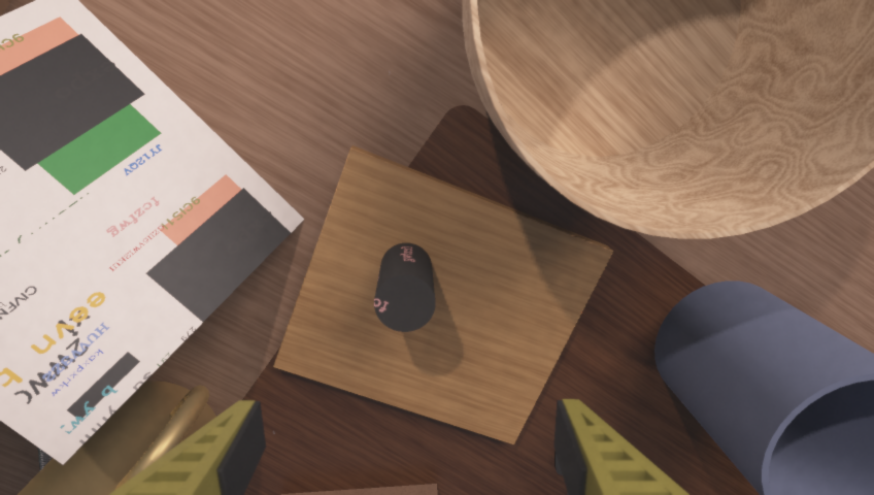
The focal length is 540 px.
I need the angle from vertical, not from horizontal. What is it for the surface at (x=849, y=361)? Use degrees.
0°
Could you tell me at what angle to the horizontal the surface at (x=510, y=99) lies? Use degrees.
0°
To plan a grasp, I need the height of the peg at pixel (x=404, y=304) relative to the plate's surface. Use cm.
5.1 cm
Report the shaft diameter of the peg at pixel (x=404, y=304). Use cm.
2.8 cm
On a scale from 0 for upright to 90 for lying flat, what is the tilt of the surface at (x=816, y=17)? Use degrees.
9°
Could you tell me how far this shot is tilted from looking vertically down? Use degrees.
17°
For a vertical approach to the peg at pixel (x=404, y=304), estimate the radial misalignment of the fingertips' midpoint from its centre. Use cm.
0.3 cm
